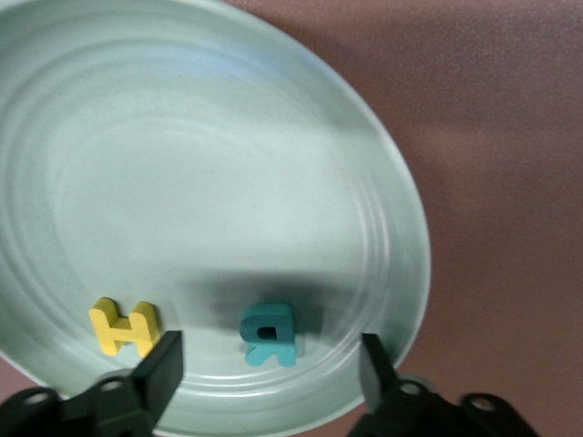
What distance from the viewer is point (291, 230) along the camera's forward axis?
148 mm

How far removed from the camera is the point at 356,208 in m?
0.139

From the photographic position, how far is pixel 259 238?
0.494ft

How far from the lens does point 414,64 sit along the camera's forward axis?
11.9cm

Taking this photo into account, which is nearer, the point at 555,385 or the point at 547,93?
the point at 547,93

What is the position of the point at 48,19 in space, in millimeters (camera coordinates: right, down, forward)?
(-71, -59, 102)

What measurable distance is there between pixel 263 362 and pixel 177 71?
0.456ft

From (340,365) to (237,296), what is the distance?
0.198 ft

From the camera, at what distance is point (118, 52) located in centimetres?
11.5

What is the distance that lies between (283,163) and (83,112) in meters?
0.077

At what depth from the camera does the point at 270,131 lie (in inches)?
5.08

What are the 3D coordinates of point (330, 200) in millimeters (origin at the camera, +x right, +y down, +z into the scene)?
(14, -9, 140)

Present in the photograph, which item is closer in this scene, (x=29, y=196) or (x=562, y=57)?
(x=562, y=57)

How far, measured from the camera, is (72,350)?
17.9cm

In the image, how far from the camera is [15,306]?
0.532ft

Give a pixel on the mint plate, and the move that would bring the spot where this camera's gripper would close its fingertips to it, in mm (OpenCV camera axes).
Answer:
(183, 164), offset (-33, -85, -26)

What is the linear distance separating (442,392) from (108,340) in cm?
17.6

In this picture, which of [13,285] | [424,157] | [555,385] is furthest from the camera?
[555,385]
